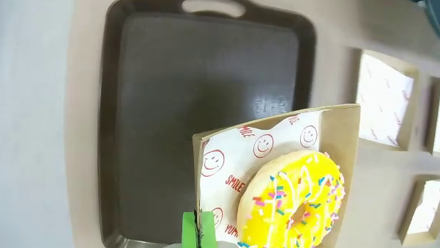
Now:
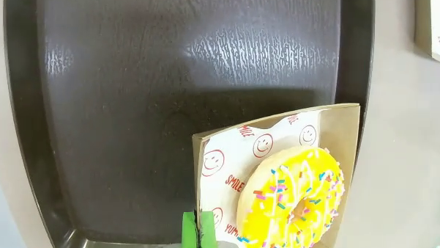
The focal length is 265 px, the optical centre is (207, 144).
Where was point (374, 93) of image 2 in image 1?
hidden
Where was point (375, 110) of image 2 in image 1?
hidden
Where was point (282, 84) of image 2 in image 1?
hidden
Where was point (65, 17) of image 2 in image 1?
[133, 107]
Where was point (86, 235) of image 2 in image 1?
[124, 234]
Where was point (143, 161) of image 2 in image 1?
[167, 192]
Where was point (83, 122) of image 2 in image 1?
[136, 166]
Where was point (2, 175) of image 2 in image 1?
[71, 189]
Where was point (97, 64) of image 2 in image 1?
[149, 136]
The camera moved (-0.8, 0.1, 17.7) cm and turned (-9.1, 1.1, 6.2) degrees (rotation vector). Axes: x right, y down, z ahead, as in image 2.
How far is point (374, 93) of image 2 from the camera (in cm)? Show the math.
Same point in image 1: hidden, so can't triangulate
Depth ~ 21.4 cm
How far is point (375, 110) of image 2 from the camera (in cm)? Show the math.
Same point in image 1: hidden, so can't triangulate
Depth ~ 22.1 cm
